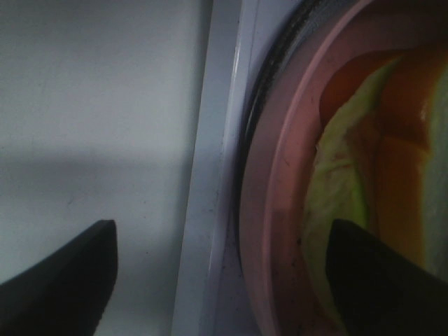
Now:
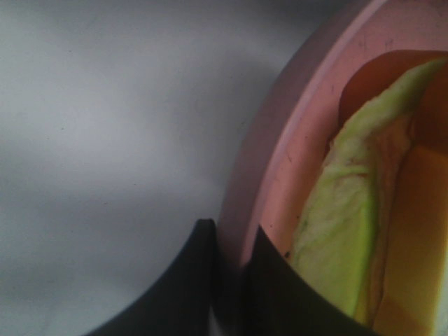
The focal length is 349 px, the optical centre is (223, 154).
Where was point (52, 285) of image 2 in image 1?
out of view
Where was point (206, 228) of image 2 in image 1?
on the gripper
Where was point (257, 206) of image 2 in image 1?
moved
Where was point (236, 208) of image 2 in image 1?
moved
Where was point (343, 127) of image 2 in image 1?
moved
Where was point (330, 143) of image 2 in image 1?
moved
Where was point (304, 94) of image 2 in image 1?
moved
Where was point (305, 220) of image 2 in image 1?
moved
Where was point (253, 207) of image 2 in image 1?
moved
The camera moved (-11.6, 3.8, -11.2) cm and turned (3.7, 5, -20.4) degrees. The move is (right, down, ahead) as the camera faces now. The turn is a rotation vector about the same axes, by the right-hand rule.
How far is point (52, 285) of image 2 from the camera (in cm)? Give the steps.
Match in image 1: out of view, so can't triangulate
Estimated depth: about 23.2 cm
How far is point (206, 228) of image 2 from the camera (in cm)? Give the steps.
Match in image 1: it moves with the camera, so can't triangulate
Estimated depth: about 10.8 cm
